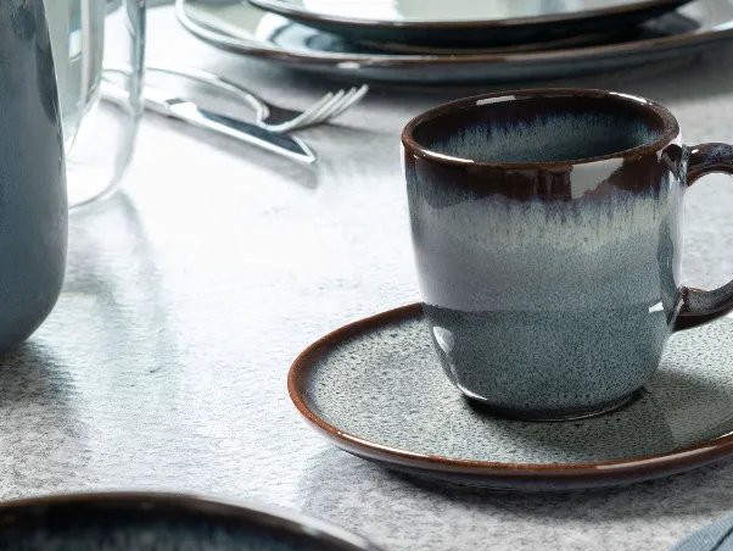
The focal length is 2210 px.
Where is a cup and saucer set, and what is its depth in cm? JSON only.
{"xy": [558, 309], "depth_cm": 62.3}
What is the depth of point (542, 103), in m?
0.663
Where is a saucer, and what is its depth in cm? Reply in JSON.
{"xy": [609, 449], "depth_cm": 62.4}
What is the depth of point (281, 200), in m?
0.904
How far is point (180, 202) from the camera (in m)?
0.907
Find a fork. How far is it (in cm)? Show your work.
Pixel: (269, 110)
Opposite edges: (147, 68), (347, 110)
Size in pixels = √((347 - 147)² + (110 - 68)²) = 204 px
Actual size ≈ 9.2 cm
Distance from the camera = focal length × actual size / size in pixels = 2210 × 9.2 / 204 = 99.7 cm
